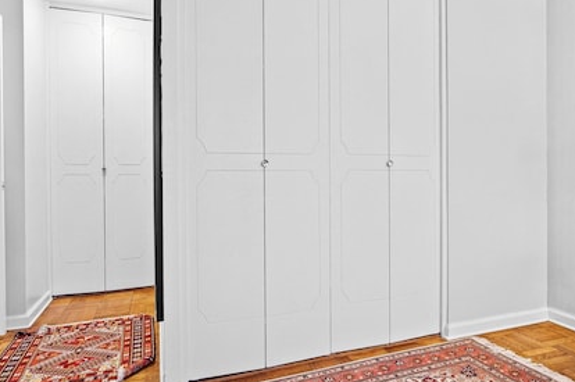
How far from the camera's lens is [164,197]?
224cm

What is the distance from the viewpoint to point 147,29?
4.40 m

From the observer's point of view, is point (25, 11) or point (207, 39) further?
point (25, 11)

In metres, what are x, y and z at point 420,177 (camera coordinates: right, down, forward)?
(0.86, -0.09, 2.78)

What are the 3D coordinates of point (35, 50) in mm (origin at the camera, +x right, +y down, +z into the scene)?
(-1990, -1122, 3720)

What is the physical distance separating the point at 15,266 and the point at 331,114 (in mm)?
2539

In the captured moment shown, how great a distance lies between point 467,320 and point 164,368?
190cm

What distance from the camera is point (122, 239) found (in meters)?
4.35

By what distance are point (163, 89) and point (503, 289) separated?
2.53m

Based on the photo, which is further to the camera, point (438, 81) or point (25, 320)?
point (25, 320)

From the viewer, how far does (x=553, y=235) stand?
3.04 metres

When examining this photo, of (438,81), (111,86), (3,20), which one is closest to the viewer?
(438,81)

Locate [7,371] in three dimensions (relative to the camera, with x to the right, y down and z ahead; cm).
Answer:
(-150, 98, 257)

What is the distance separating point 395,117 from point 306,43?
71cm

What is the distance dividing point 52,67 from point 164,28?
2.39m

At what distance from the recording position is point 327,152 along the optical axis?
2.56 meters

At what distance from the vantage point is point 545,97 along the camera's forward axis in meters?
3.06

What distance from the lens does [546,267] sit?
3095 millimetres

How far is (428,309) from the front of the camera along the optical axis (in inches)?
111

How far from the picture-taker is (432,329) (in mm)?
2831

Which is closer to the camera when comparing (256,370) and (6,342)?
(256,370)

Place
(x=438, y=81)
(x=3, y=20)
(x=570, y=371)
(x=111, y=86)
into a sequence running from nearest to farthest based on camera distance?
(x=570, y=371), (x=438, y=81), (x=3, y=20), (x=111, y=86)

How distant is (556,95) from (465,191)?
1.02 m
